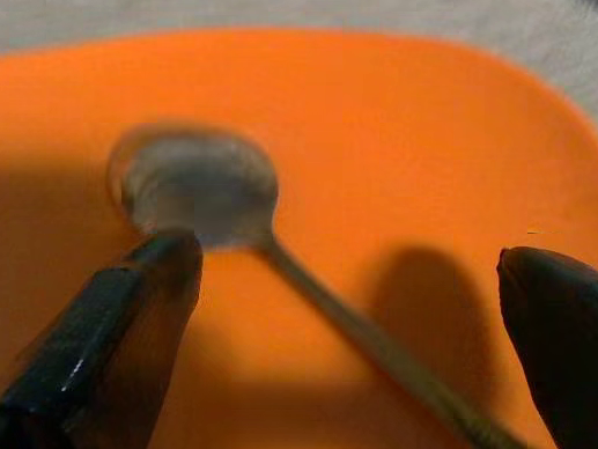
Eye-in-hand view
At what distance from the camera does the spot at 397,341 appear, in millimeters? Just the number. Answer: 103
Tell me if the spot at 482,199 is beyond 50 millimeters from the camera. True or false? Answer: true
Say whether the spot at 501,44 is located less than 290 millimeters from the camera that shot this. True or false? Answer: true
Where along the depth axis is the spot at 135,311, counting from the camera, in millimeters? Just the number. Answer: 69
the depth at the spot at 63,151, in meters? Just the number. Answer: 0.150
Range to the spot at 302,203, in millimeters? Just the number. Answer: 132
